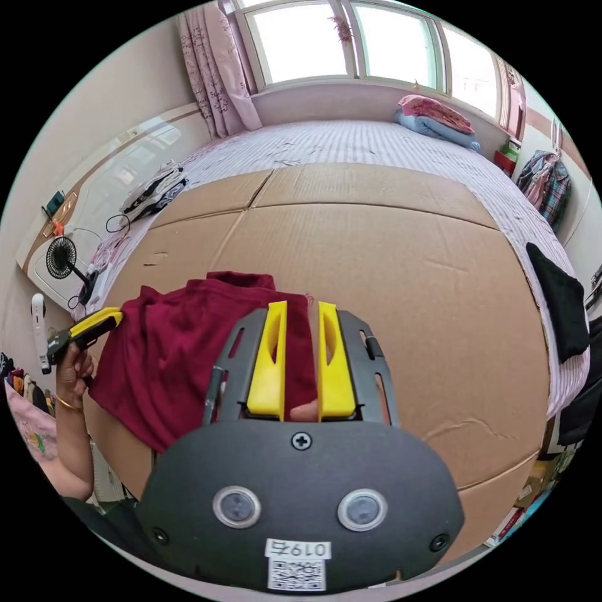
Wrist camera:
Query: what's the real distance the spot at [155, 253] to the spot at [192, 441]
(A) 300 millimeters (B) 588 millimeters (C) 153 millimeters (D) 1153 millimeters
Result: B
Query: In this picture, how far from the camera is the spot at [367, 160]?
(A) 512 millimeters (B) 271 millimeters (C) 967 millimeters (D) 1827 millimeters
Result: A
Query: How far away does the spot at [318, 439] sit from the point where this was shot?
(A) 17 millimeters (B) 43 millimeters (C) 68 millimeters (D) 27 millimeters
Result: B
